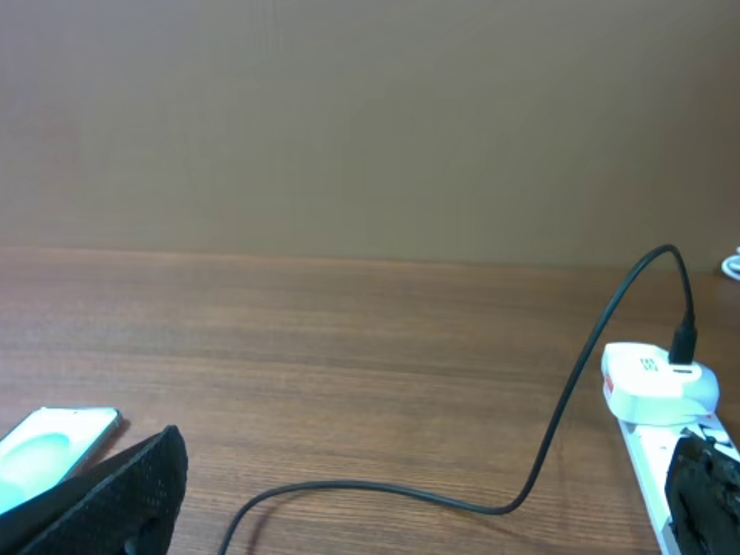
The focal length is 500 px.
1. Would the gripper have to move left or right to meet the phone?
left
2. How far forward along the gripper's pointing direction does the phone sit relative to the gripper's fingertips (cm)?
19.2 centimeters
